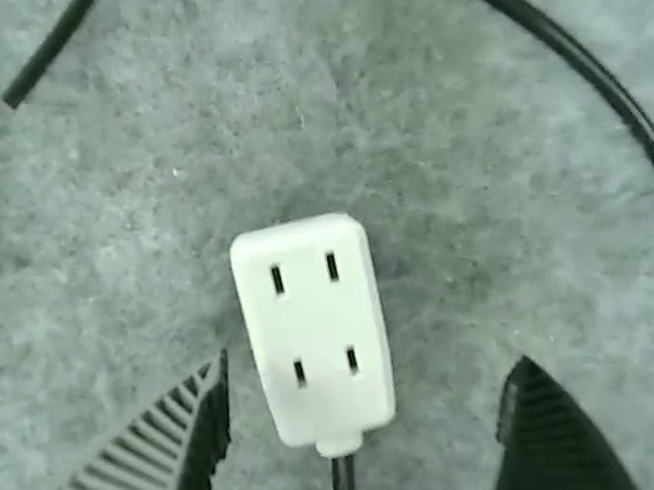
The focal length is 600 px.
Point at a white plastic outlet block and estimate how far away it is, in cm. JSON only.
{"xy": [313, 324], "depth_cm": 12.1}
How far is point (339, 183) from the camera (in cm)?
13.6
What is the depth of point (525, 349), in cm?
14.5
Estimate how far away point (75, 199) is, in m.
0.132
